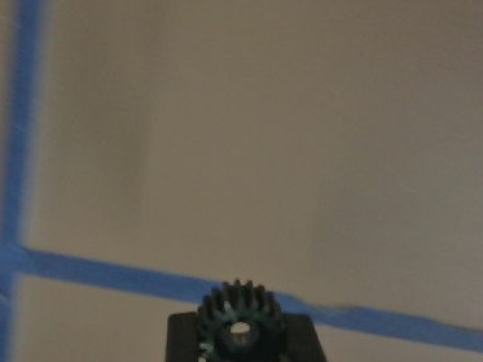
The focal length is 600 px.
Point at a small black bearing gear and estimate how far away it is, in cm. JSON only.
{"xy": [241, 332], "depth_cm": 15.3}
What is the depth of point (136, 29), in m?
0.21
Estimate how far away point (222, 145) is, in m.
0.21
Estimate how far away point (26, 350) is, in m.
0.23
